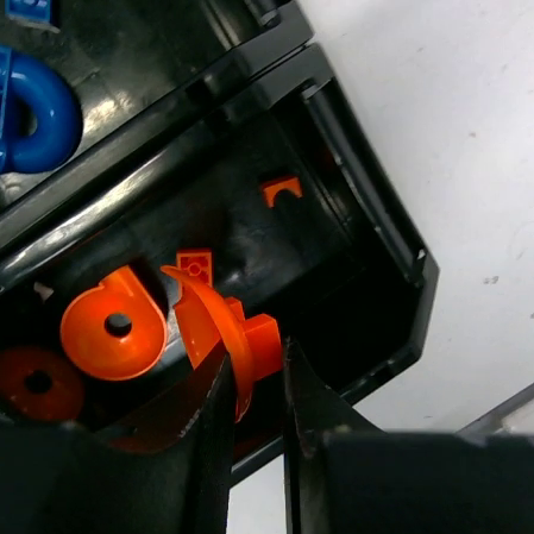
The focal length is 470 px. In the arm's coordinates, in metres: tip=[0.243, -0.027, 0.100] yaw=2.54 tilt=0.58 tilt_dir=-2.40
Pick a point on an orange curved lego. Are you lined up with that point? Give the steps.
Orange curved lego: at (112, 324)
Spot straight below the gripper: (260, 343)
Error right in the image ≈ -0.063 m
Error up in the image ≈ -0.024 m, after correcting for the viewing angle (in raw pixels, the point is above the landing spot)
Image right, in the arm's axes = (cos(yaw), sin(yaw)) = (cos(2.54), sin(2.54)) = (-0.824, 0.566)
Image up, in the arm's axes = (-sin(yaw), cos(yaw)) = (-0.566, -0.824)
Move = error right × image right + error up × image up = -0.063 × (-0.824, 0.566) + (-0.024) × (-0.566, -0.824) = (0.065, -0.016) m
Target = tip + move = (0.243, -0.027) + (0.065, -0.016) = (0.308, -0.043) m
Distance to move = √(0.065² + (-0.016)²) = 0.067 m
Lined up (within 0.02 m)? 0.067 ≥ 0.02, so no
